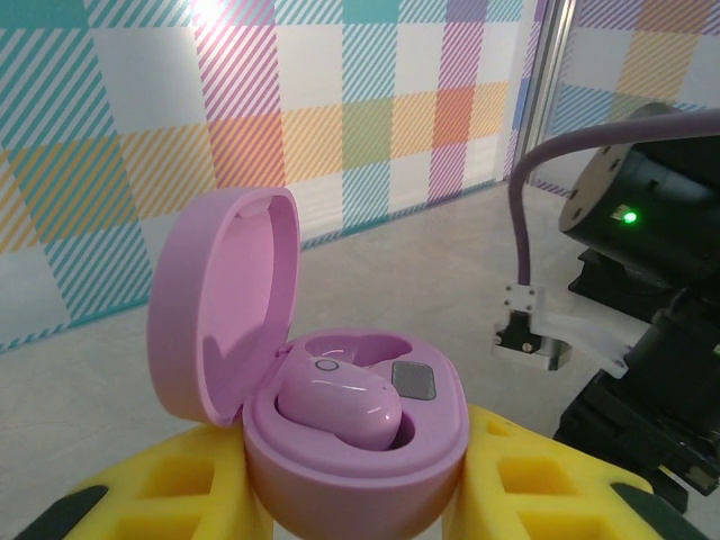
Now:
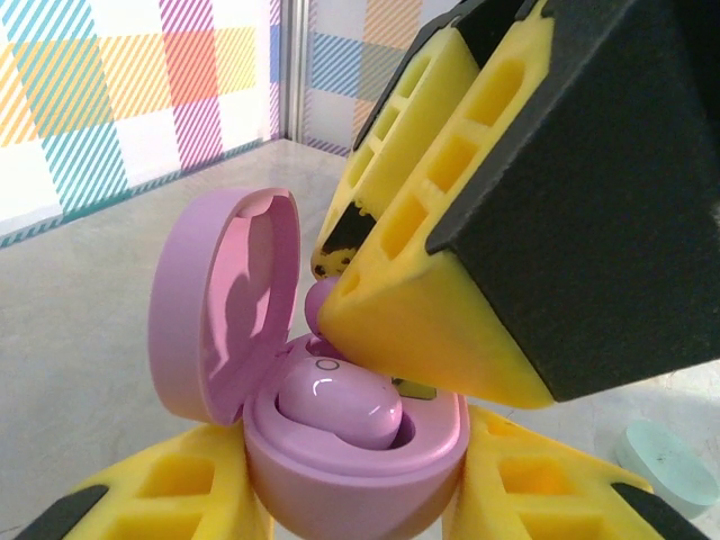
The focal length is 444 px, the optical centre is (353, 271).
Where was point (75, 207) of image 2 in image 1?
[351, 224]
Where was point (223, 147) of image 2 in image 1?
[462, 185]
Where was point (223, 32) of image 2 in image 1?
[482, 87]
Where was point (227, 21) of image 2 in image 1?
[487, 78]
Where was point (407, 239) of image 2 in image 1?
out of view
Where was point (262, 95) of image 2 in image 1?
[503, 140]
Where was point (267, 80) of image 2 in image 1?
[509, 127]
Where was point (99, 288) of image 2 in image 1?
[377, 289]
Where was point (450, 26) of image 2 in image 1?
out of view
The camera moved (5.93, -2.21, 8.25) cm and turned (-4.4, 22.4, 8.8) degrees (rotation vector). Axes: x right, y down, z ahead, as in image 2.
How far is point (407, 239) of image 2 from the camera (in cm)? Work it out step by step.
Match in image 1: out of view, so can't triangulate
Estimated depth ≈ 7.4 cm
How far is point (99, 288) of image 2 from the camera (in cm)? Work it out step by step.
Match in image 1: (377, 289)
Lens distortion: small
Corrected for the turn = (377, 289) rotated by (4.4, -22.4, -8.8) degrees = (198, 265)
Parallax in x = 198 - 99 = 99 px
Pixels from centre = 198 - 353 = -155 px
Depth = (focal length × move right - pixels from centre × move ahead) / parallax = (444 × 5.93 - (-155) × 8.25) / 99 = (2632.92 - (-1278.75)) / 99 = 3911.67 / 99 = 39.5 cm
